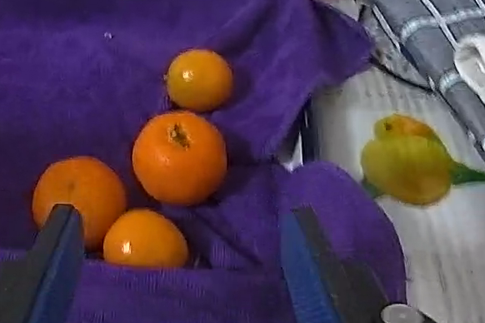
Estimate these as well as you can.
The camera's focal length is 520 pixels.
In image terms, the vertical direction the orange fruit seen at 179,158 must move to reach the purple towel seen at 36,75 is up.
Horizontal move in the image needed to bring the orange fruit seen at 179,158 to the purple towel seen at 36,75: left.
